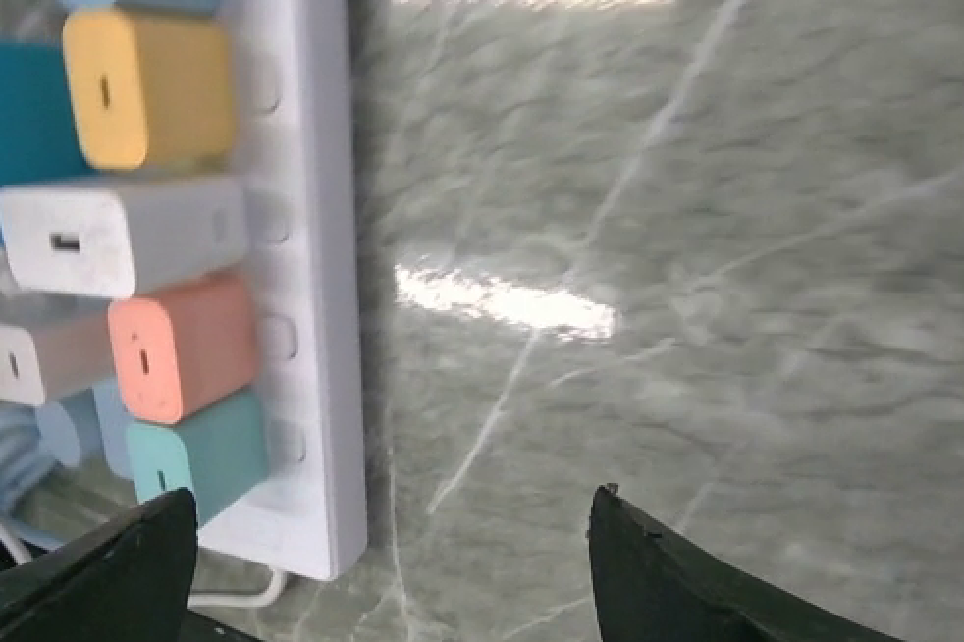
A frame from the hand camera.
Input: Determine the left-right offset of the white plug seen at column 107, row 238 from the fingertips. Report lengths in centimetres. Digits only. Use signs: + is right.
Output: -8.5
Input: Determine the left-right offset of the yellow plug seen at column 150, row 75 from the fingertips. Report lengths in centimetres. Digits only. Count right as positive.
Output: -7.1
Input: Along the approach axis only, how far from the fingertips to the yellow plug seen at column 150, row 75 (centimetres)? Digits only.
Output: 13.2
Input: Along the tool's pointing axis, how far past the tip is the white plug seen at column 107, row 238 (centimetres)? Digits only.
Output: 10.0
